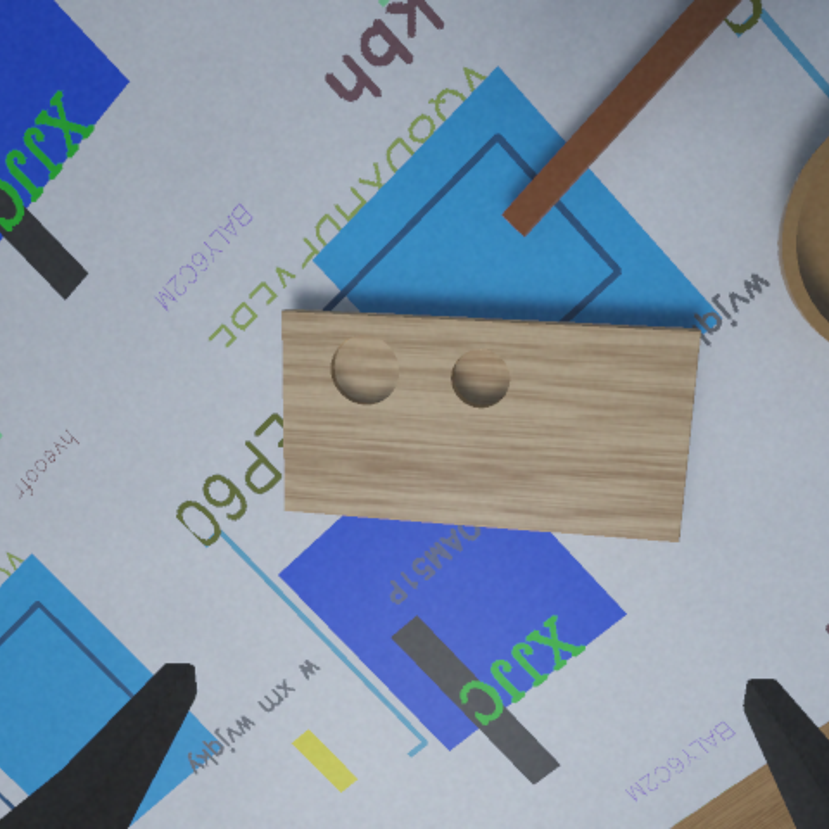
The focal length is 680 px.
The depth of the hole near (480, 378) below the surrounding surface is 0.7 cm.
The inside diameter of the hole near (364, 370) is 2.3 cm.
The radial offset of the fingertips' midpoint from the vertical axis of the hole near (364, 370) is 6.0 cm.
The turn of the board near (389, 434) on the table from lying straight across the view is 1°.
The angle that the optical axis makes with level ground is 74°.
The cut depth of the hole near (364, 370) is 0.4 cm.
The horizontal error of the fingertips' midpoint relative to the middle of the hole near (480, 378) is 3.1 cm.
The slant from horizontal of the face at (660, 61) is 0°.
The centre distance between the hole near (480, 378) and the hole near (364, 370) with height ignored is 3.9 cm.
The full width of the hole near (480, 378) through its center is 1.9 cm.
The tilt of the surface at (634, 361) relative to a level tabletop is 0°.
